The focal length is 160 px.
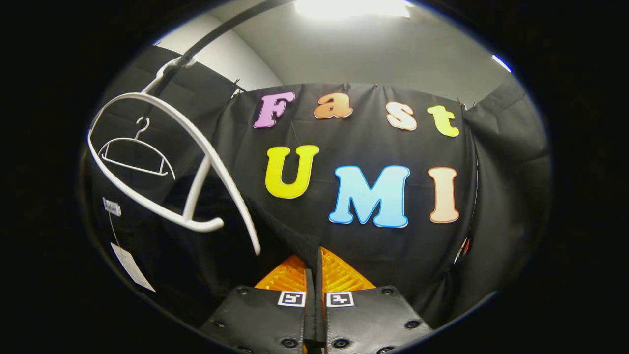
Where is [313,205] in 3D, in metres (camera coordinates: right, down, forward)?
(-0.013, 0.119, 0.669)

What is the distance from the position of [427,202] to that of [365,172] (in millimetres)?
319

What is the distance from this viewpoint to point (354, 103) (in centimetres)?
83.3

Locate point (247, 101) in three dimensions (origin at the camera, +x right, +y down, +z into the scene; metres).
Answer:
(-0.553, -0.727, 1.038)

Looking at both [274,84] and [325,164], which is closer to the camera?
[325,164]

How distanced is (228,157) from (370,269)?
1013 millimetres

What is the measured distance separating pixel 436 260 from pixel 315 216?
610 millimetres

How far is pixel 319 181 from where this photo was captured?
70.2cm

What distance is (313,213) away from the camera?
0.66 metres

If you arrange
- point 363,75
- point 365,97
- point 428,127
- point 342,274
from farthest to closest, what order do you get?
1. point 363,75
2. point 365,97
3. point 428,127
4. point 342,274

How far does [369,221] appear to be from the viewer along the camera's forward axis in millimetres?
590

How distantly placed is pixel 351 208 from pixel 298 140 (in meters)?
0.48

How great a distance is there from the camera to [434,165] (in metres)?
0.59

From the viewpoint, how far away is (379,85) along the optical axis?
33.28 inches

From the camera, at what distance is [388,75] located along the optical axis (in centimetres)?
177.1

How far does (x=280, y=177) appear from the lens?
0.75 meters

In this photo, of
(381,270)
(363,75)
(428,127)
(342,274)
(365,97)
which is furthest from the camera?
(363,75)

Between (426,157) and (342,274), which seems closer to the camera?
(342,274)

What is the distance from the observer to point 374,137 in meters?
0.72

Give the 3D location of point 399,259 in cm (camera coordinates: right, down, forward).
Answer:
(33.8, 36.3, 49.8)

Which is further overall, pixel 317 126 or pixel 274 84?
pixel 274 84

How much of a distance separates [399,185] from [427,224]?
23.9 cm

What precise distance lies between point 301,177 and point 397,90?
91.7cm
